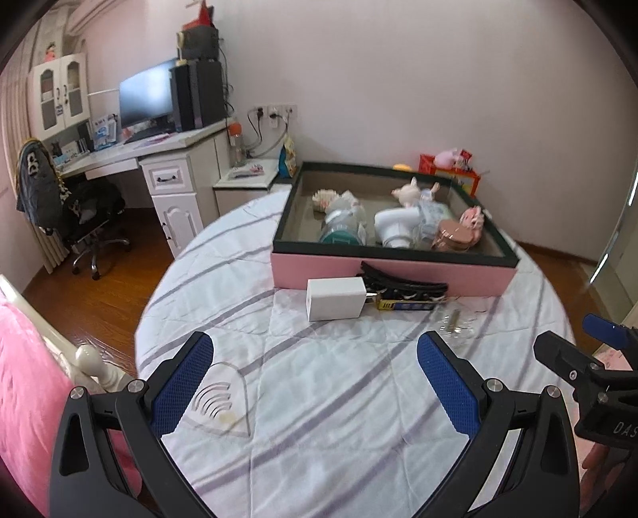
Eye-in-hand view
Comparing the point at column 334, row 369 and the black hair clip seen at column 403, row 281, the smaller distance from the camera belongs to the point at column 334, row 369.
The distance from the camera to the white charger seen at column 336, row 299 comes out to 209 millimetres.
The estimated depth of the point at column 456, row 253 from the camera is 212 millimetres.
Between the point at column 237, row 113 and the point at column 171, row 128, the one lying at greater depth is the point at column 237, row 113.
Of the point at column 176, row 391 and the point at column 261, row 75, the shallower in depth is the point at column 176, row 391.
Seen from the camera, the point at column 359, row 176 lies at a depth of 399 millimetres.
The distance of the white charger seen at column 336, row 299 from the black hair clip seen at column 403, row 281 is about 70 millimetres.
